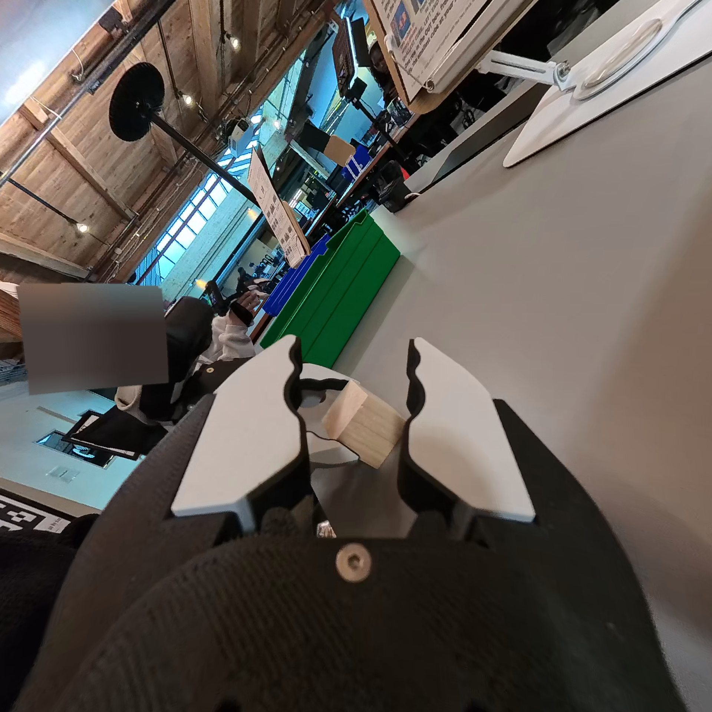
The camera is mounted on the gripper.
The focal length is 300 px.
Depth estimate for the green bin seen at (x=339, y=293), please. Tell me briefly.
Roughly 49.6 centimeters from the viewpoint.
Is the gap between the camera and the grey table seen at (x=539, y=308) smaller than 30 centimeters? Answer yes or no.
yes
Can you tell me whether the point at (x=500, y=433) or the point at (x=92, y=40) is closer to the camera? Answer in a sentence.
The point at (x=500, y=433) is closest.
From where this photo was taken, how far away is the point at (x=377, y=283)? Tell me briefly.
Looks like 53.1 centimeters.
